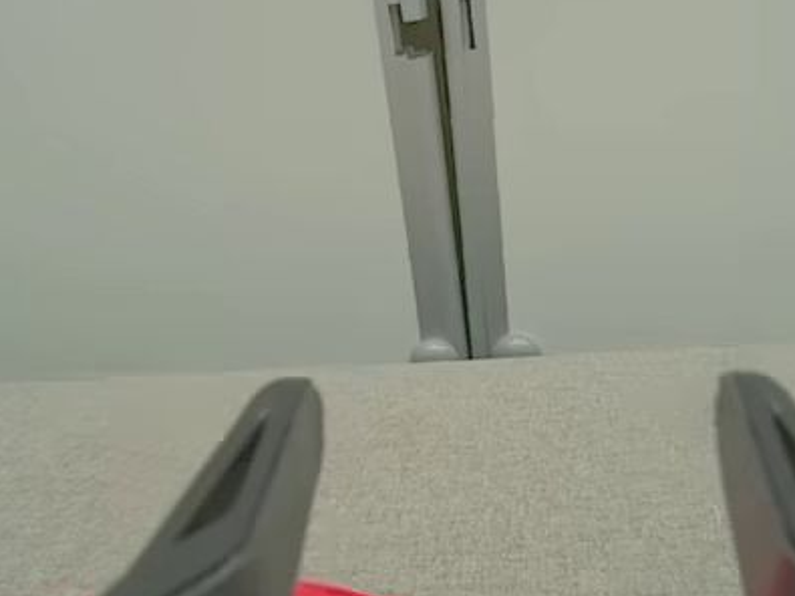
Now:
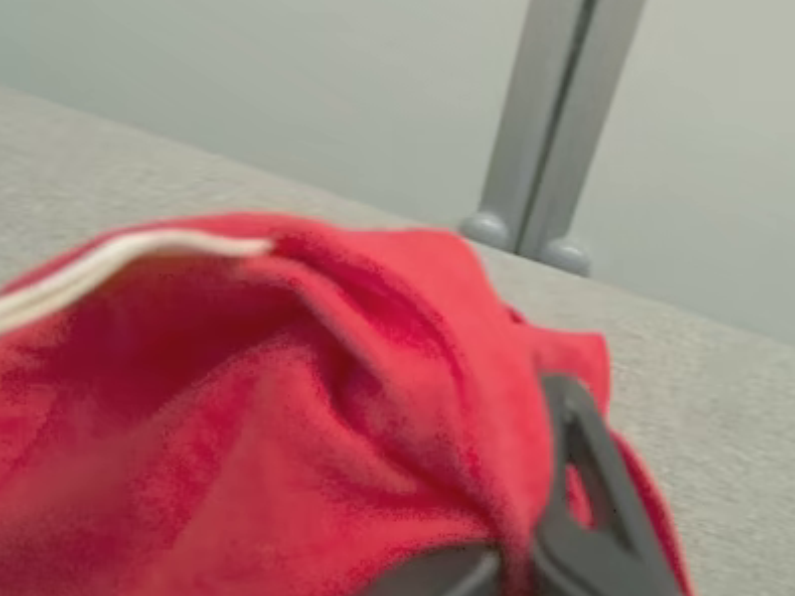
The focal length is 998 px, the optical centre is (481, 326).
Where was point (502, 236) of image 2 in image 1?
[451, 353]
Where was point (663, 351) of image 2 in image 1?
[596, 391]
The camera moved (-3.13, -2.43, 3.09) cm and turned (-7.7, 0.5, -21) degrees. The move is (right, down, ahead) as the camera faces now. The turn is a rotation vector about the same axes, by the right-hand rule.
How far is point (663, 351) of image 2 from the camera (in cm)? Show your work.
Match in image 1: (596, 391)
Lens distortion: small
Corrected for the turn = (596, 391) rotated by (7.7, -0.5, 21) degrees = (581, 295)
Shift in x = 581 - 663 = -82 px
Pixels from centre = 581 - 481 = 100 px
Depth = (focal length · move right - pixels from centre · move ahead) / shift = (998 · (-3.13) - 100 · 3.09) / (-82) = (-3123.74 - 309) / (-82) = -3432.74 / (-82) = 41.9 cm
